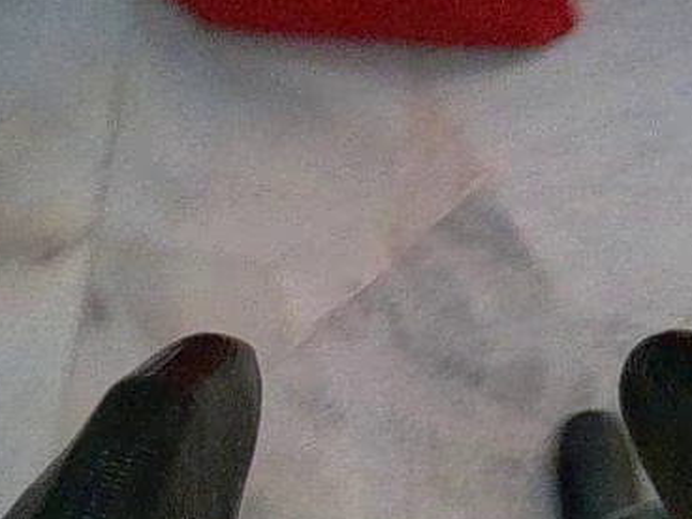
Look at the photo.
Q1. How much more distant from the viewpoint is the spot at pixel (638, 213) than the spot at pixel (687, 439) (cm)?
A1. 53.9 centimeters.

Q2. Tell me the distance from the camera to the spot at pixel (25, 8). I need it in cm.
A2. 83.5 centimeters.

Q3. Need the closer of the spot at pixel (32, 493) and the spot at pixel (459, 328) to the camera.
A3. The spot at pixel (32, 493).

